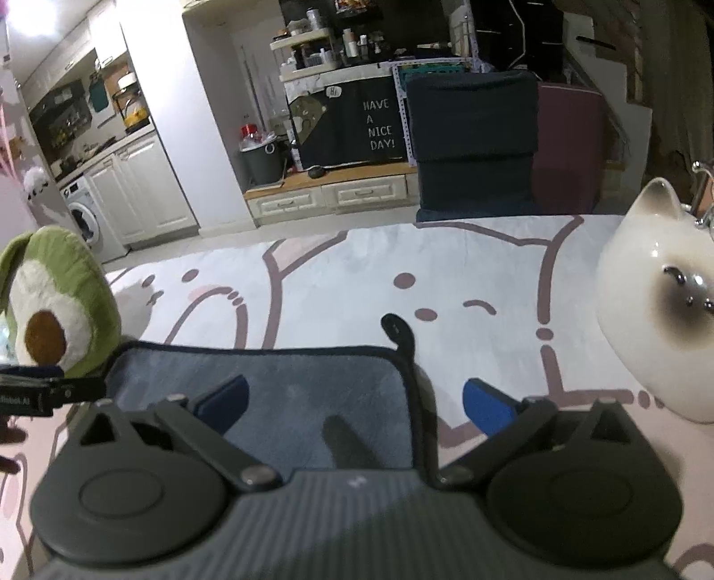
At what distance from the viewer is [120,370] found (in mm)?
259

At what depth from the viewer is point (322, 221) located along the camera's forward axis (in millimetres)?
1948

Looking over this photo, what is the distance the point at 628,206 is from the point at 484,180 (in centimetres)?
153.8

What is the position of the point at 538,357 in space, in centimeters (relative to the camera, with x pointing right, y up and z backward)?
(12.9, -3.8, -20.9)

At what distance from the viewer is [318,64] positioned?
1.446 meters

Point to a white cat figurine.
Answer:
(661, 312)

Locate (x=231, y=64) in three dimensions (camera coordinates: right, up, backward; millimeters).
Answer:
(-808, 1546, -1620)

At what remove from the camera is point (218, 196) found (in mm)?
1938

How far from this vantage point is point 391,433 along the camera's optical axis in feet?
0.600

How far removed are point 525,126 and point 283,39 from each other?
1387 millimetres

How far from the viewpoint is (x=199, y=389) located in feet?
0.772

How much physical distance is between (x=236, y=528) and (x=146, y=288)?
1.427 feet

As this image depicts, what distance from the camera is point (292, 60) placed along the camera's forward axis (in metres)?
1.438

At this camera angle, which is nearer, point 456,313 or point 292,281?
point 456,313

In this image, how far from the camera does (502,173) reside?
873 millimetres

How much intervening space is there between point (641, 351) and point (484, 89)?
820 mm

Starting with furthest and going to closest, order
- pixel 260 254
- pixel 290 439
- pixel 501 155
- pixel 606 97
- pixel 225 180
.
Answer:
pixel 225 180
pixel 606 97
pixel 501 155
pixel 260 254
pixel 290 439

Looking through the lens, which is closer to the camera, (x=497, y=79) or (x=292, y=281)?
(x=292, y=281)
